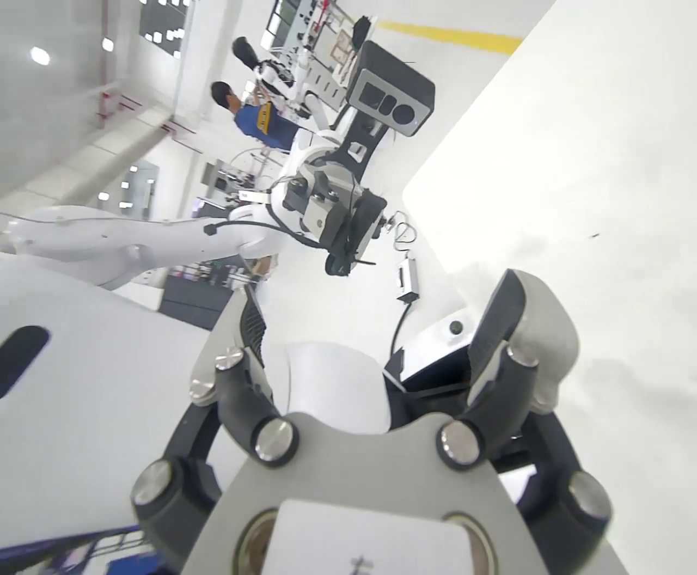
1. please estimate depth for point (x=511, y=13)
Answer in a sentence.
Looking through the camera, point (x=511, y=13) is about 163.8 centimetres away.
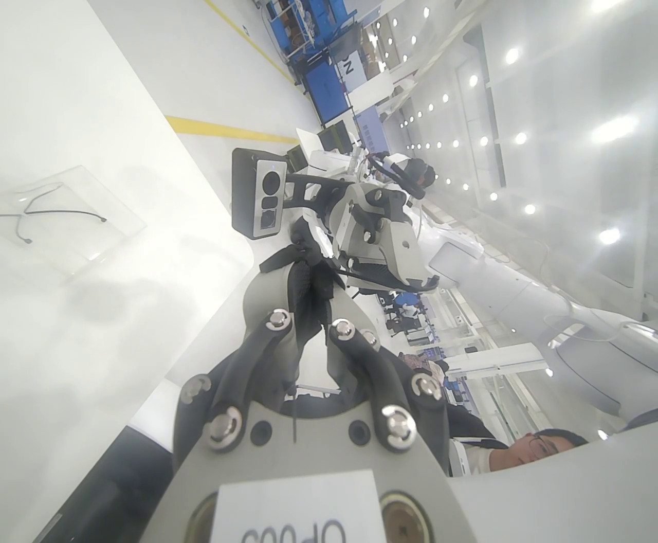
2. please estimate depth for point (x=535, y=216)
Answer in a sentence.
Looking through the camera, point (x=535, y=216) is about 425.8 centimetres away.
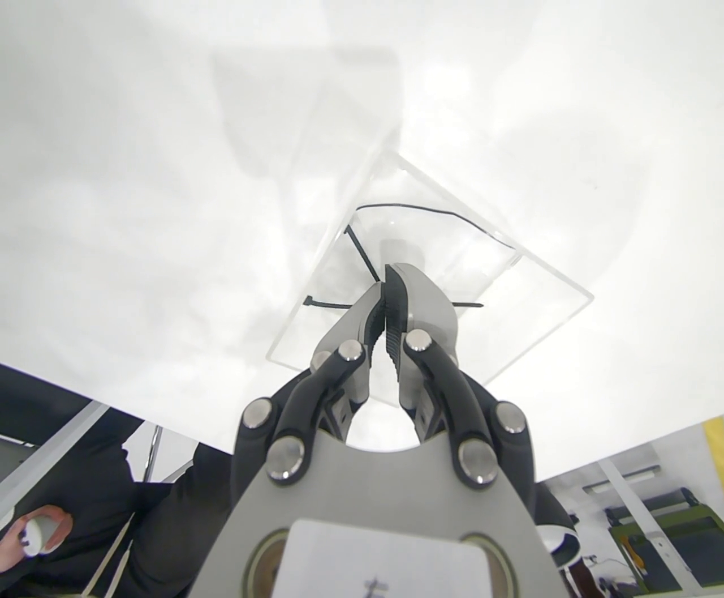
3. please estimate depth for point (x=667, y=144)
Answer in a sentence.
Looking through the camera, point (x=667, y=144) is about 10.4 centimetres away.
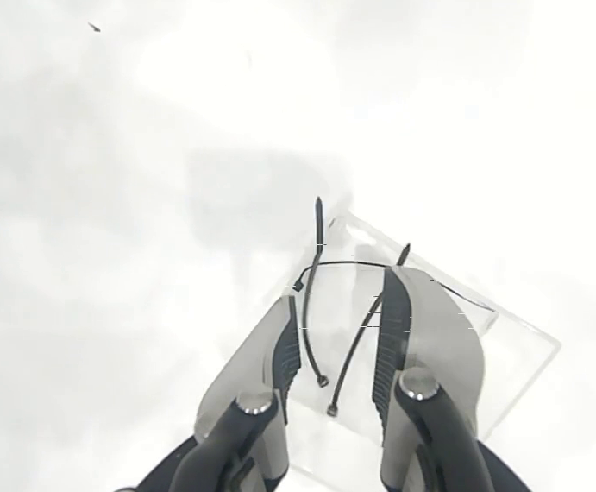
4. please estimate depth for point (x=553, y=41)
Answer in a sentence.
Looking through the camera, point (x=553, y=41) is about 14.8 centimetres away.
